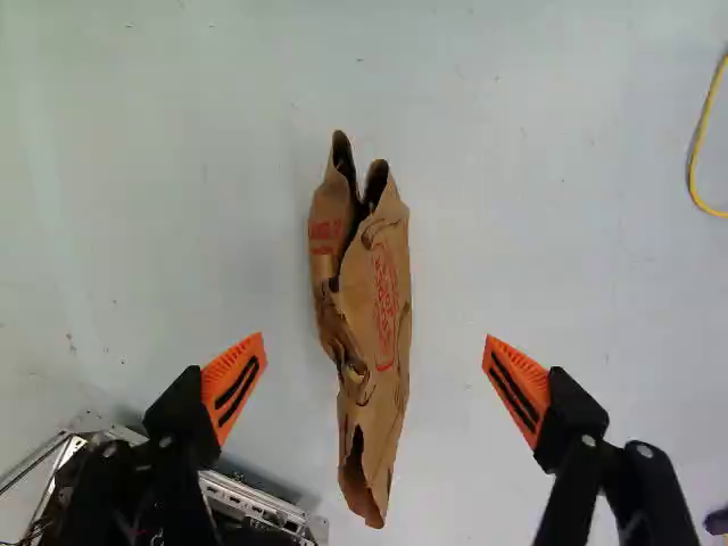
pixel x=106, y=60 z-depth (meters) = 0.429
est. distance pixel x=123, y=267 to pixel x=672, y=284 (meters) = 1.180
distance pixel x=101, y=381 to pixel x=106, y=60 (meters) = 0.595
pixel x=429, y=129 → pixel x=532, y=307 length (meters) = 0.432
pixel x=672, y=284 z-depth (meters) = 0.619
